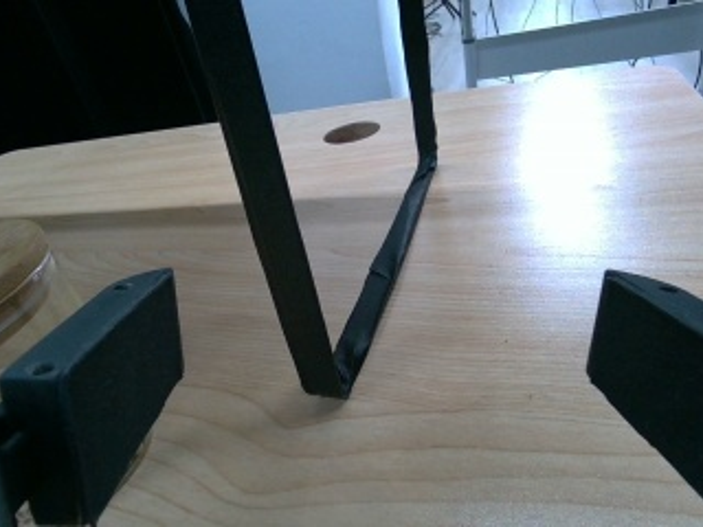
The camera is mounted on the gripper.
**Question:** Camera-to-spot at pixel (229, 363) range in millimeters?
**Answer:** 198

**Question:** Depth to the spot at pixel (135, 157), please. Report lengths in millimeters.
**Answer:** 491

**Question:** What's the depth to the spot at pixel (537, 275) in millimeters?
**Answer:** 206

